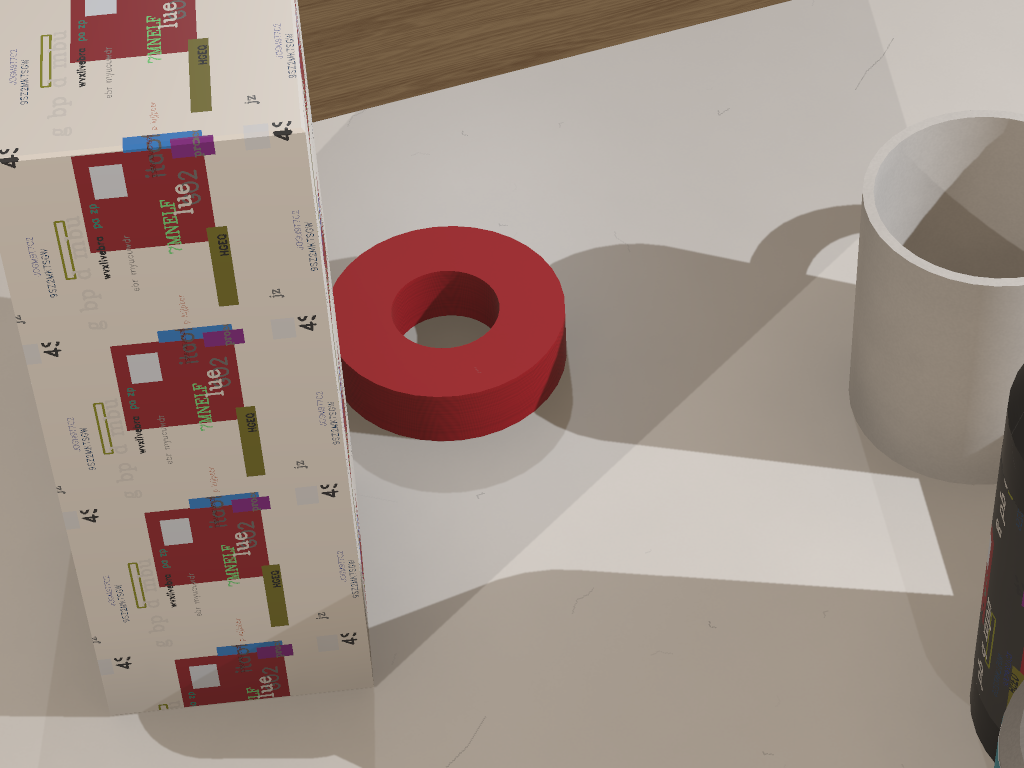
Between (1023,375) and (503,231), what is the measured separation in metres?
0.248

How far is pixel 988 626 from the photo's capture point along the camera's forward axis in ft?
2.344

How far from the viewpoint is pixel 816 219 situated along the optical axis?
881 millimetres

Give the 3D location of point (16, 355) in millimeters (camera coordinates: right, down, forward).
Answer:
(-149, -9, 854)

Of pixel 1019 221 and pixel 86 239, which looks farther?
pixel 1019 221

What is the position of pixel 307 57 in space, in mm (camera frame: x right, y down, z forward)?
(-172, -275, 2382)

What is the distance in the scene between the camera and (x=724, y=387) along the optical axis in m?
0.834

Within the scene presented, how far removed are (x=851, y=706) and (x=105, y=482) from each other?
0.684 ft

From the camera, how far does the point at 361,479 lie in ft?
2.673

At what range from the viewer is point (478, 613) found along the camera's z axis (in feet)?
2.557

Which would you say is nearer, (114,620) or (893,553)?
(114,620)

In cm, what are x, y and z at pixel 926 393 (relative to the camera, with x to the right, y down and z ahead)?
(11.5, 0.3, 78.3)

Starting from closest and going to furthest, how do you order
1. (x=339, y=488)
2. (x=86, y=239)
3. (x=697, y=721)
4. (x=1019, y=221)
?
1. (x=86, y=239)
2. (x=339, y=488)
3. (x=697, y=721)
4. (x=1019, y=221)

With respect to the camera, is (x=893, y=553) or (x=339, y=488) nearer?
(x=339, y=488)

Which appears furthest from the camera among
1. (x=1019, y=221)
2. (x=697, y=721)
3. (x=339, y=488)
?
(x=1019, y=221)

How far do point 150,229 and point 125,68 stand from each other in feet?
0.119

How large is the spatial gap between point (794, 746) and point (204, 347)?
19.8 cm

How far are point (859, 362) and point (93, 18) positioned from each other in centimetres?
26.3

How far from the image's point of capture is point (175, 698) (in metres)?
0.757

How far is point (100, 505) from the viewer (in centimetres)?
69.8

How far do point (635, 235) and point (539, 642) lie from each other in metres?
0.161

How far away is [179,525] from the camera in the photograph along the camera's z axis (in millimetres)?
707

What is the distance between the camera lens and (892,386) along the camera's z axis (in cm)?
79.2
